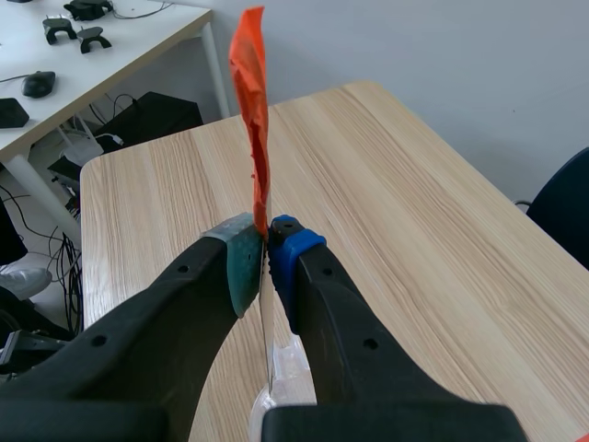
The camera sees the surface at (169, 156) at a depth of 64.0 cm.
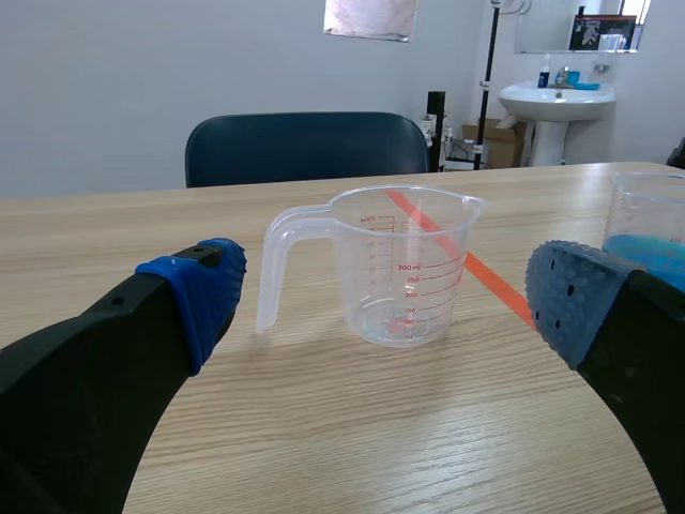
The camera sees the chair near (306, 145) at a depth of 75.1 cm.
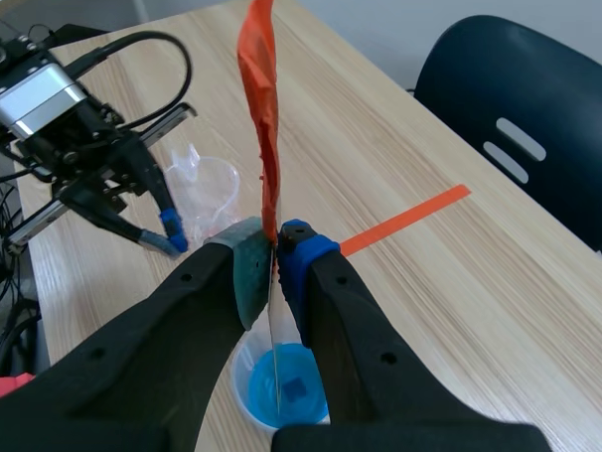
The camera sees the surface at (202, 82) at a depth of 68.4 cm.
